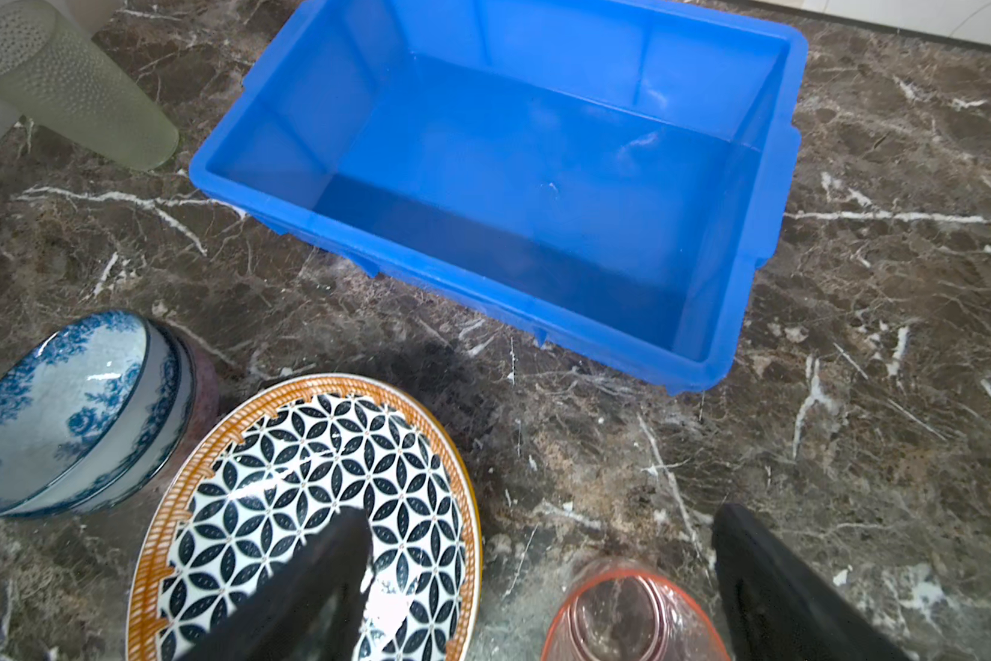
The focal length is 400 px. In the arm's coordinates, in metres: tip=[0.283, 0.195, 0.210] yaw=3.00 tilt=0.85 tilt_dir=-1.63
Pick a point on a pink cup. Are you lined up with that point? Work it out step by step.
Pink cup: at (633, 615)
Going straight down, the gripper lands at: (565, 489)
Error right in the image ≈ 0.041 m
Error up in the image ≈ -0.068 m
Image right, in the arm's axes = (cos(yaw), sin(yaw)) = (cos(3.00), sin(3.00)) = (-0.990, 0.141)
Image up, in the arm's axes = (-sin(yaw), cos(yaw)) = (-0.141, -0.990)
Move = error right × image right + error up × image up = 0.041 × (-0.990, 0.141) + (-0.068) × (-0.141, -0.990) = (-0.031, 0.073) m
Goal = tip + move = (0.283, 0.195) + (-0.031, 0.073) = (0.252, 0.268) m
Distance to move = √((-0.031)² + 0.073²) = 0.079 m
Lined up (within 0.02 m)? 0.079 ≥ 0.02, so no
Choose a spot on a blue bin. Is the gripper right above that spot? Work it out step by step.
Blue bin: at (528, 22)
Going straight down, the gripper lands at: (565, 489)
Error right in the image ≈ -0.021 m
Error up in the image ≈ 0.335 m
Image right, in the arm's axes = (cos(yaw), sin(yaw)) = (cos(3.00), sin(3.00)) = (-0.990, 0.141)
Image up, in the arm's axes = (-sin(yaw), cos(yaw)) = (-0.141, -0.990)
Move = error right × image right + error up × image up = -0.021 × (-0.990, 0.141) + 0.335 × (-0.141, -0.990) = (-0.026, -0.335) m
Goal = tip + move = (0.283, 0.195) + (-0.026, -0.335) = (0.257, -0.140) m
Distance to move = √((-0.026)² + (-0.335)²) = 0.336 m
Lined up (within 0.02 m)? 0.336 ≥ 0.02, so no
